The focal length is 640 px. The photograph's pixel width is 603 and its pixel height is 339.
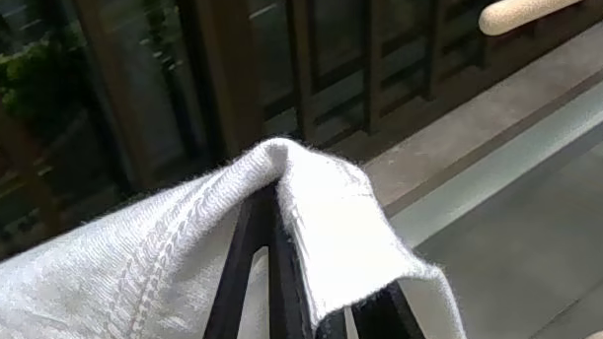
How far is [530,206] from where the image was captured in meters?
1.360

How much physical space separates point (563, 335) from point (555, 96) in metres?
0.427

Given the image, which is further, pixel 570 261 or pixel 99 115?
pixel 570 261

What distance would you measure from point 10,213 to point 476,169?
82.2 cm

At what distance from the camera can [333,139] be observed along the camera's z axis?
1074 mm

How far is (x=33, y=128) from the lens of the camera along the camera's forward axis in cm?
74.5

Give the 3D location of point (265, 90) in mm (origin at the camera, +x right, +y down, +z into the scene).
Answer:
(-51, -110, 910)

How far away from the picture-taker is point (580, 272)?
4.078ft

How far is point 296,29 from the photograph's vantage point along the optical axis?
0.871 meters

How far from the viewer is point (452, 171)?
1.128 m

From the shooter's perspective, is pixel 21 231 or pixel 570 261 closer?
pixel 21 231

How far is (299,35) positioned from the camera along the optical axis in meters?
0.879

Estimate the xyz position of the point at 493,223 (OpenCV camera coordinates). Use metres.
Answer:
(0.384, 0.111, 1.333)

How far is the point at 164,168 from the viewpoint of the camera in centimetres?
91.4

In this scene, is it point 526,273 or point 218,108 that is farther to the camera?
point 526,273

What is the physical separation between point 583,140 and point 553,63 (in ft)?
0.802

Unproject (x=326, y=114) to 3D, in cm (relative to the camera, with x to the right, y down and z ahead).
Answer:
(3.7, -8.5, 103.7)

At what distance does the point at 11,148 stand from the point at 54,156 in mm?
69

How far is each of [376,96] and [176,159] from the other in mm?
330

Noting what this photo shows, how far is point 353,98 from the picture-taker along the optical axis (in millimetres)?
1051

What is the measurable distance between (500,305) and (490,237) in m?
0.155
